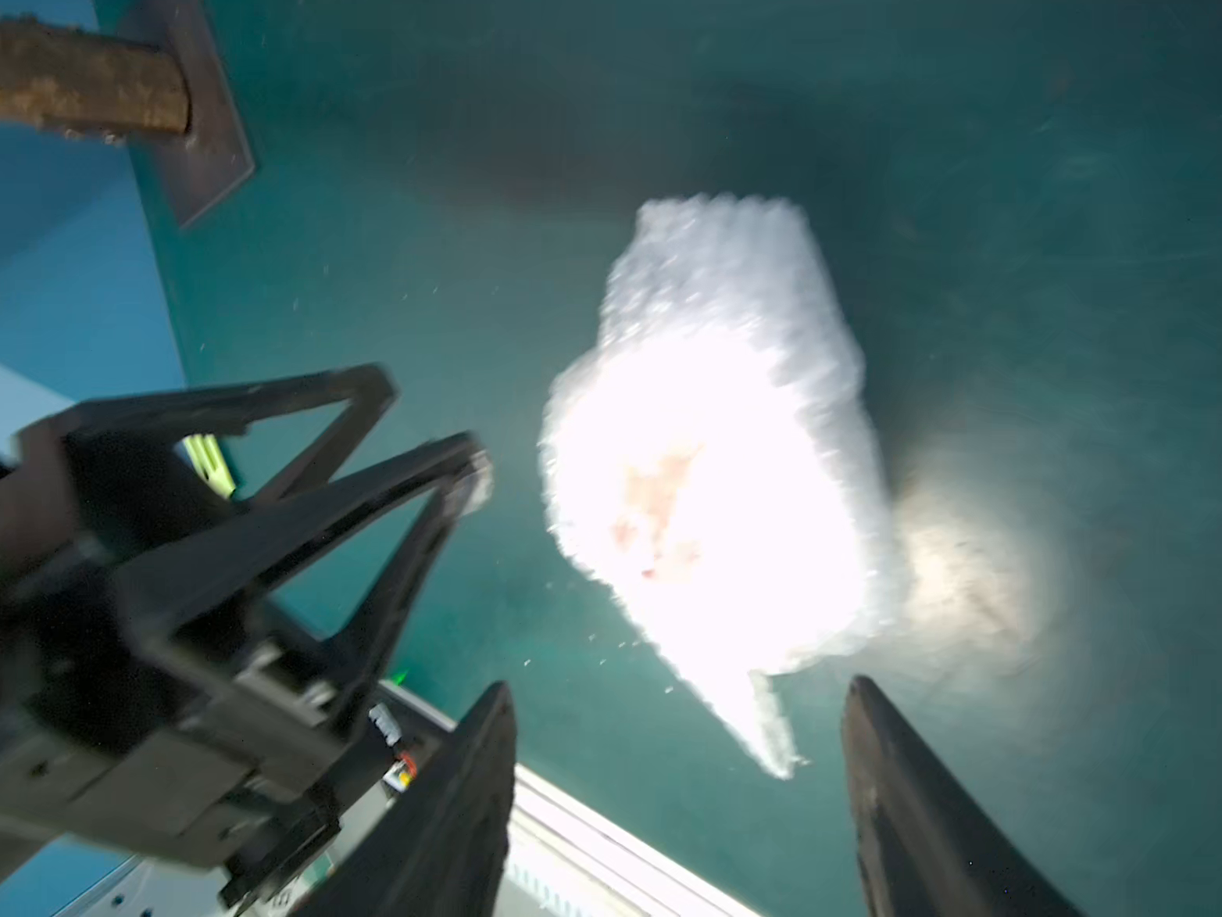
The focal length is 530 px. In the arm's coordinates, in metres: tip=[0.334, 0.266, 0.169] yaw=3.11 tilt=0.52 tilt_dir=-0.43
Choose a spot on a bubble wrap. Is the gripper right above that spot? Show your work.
Bubble wrap: at (719, 466)
Where the gripper would land: (778, 560)
Error right in the image ≈ -0.019 m
Error up in the image ≈ 0.024 m
Image right, in the arm's axes = (cos(yaw), sin(yaw)) = (cos(3.11), sin(3.11)) = (-1.000, 0.032)
Image up, in the arm's axes = (-sin(yaw), cos(yaw)) = (-0.032, -1.000)
Move = error right × image right + error up × image up = -0.019 × (-1.000, 0.032) + 0.024 × (-0.032, -1.000) = (0.018, -0.025) m
New position = tip + move = (0.334, 0.266) + (0.018, -0.025) = (0.352, 0.241) m
Distance to move = √(0.018² + (-0.025)²) = 0.031 m
Lined up (within 0.02 m)? 0.031 ≥ 0.02, so no
